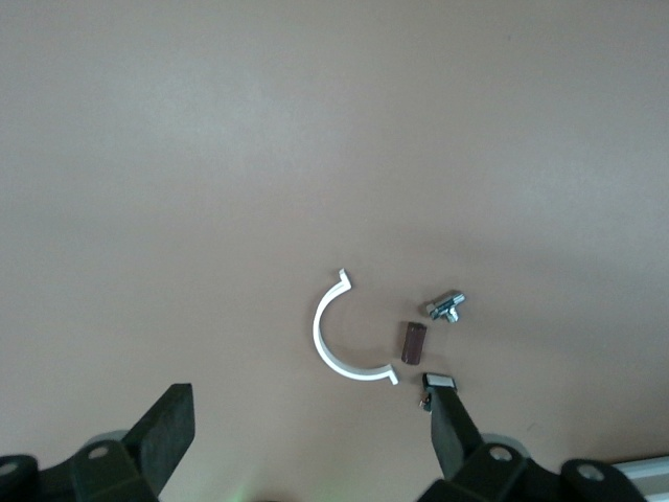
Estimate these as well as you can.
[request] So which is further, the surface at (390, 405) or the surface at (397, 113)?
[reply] surface at (390, 405)
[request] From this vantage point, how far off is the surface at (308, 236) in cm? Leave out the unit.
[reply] 62.0
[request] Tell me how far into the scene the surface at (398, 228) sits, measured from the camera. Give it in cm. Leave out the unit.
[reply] 61.2
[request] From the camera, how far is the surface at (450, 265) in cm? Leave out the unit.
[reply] 61.9
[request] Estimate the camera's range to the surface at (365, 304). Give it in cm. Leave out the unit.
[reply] 63.7
